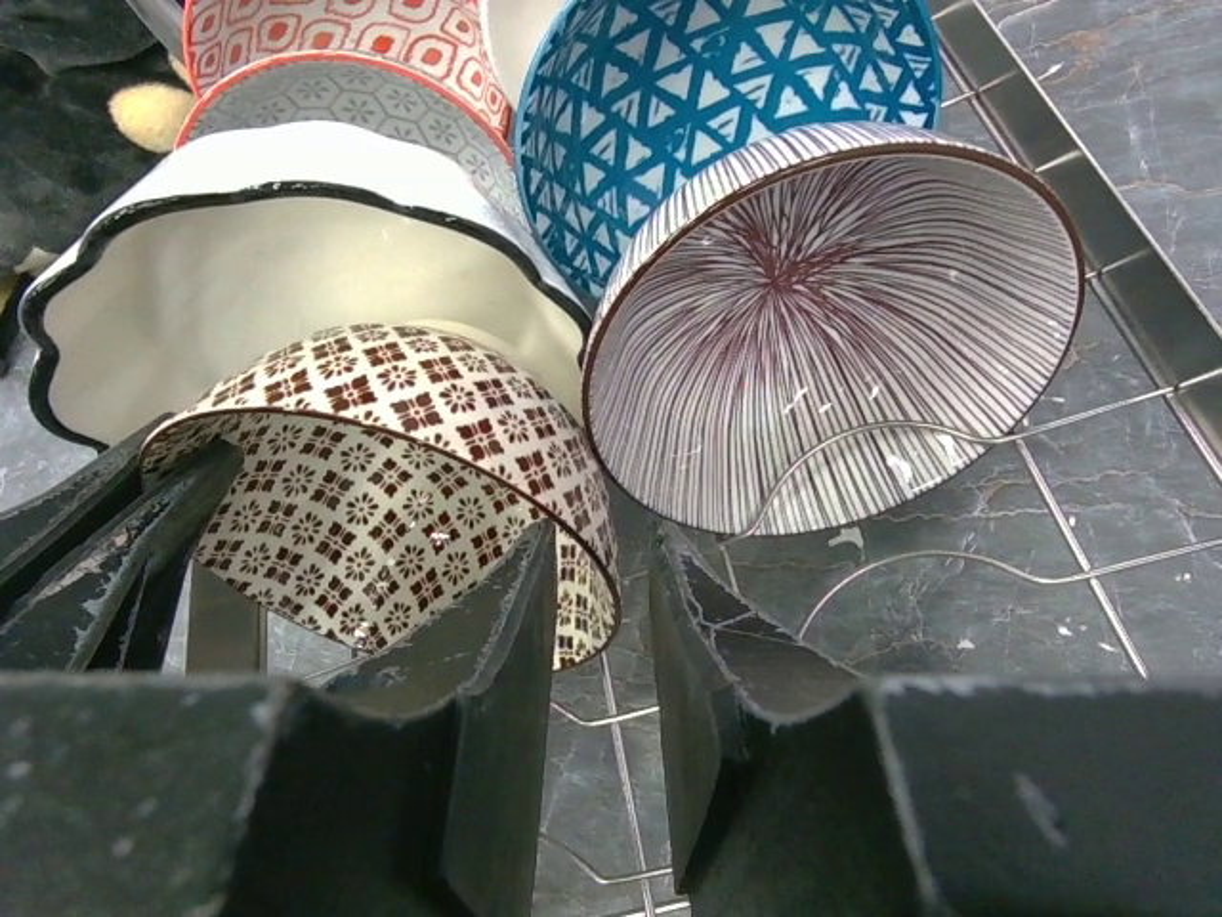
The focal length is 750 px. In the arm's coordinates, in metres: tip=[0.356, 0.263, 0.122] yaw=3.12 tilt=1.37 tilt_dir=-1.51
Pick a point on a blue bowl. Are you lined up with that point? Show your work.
Blue bowl: pixel (642, 90)
Going straight down, the gripper lands at: (620, 563)
Offset right in the image ~ 0.006 m
Offset up in the image ~ 0.159 m
Image right, in the arm's axes = (cos(yaw), sin(yaw)) = (cos(3.12), sin(3.12)) = (-1.000, 0.022)
Image up, in the arm's axes = (-sin(yaw), cos(yaw)) = (-0.022, -1.000)
Move = offset right * image right + offset up * image up = 0.006 * (-1.000, 0.022) + 0.159 * (-0.022, -1.000) = (-0.009, -0.159) m
Target = tip + move = (0.356, 0.263) + (-0.009, -0.159) = (0.347, 0.104) m
Length of the move = sqrt((-0.009)**2 + (-0.159)**2) = 0.159 m
Lined up (within 0.02 m)? 0.159 >= 0.02, so no
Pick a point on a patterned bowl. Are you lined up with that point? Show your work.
Patterned bowl: pixel (842, 277)
Going straight down, the gripper lands at: (620, 563)
Offset right in the image ~ 0.055 m
Offset up in the image ~ 0.084 m
Image right, in the arm's axes = (cos(yaw), sin(yaw)) = (cos(3.12), sin(3.12)) = (-1.000, 0.022)
Image up, in the arm's axes = (-sin(yaw), cos(yaw)) = (-0.022, -1.000)
Move = offset right * image right + offset up * image up = 0.055 * (-1.000, 0.022) + 0.084 * (-0.022, -1.000) = (-0.057, -0.083) m
Target = tip + move = (0.356, 0.263) + (-0.057, -0.083) = (0.299, 0.180) m
Length of the move = sqrt((-0.057)**2 + (-0.083)**2) = 0.101 m
Lined up (within 0.02 m)? 0.101 >= 0.02, so no
